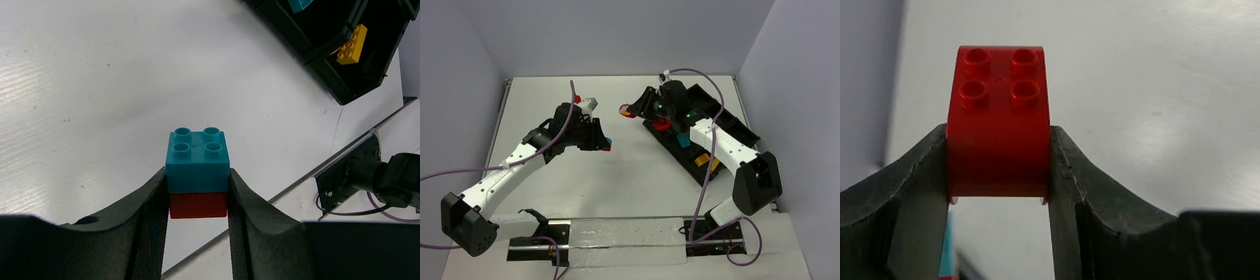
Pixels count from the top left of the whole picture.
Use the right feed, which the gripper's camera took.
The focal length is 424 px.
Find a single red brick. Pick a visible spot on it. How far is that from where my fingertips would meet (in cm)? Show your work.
Where the fingertips would meet: at (999, 136), depth ~ 14.9 cm
Single red brick: at (998, 118), depth ~ 13.3 cm
Forward = object depth - fingertip depth = 13.3 - 14.9 = -1.6 cm
Right of the fingertips ~ 0.0 cm
Down from the fingertips ~ -0.7 cm
Distance = sqrt(forward**2 + right**2 + down**2) = sqrt((-1.6)**2 + 0.0**2 + (-0.7)**2) = 1.7 cm
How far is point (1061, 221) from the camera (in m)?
0.095
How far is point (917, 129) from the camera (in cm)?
63.0
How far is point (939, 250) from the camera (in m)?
0.120
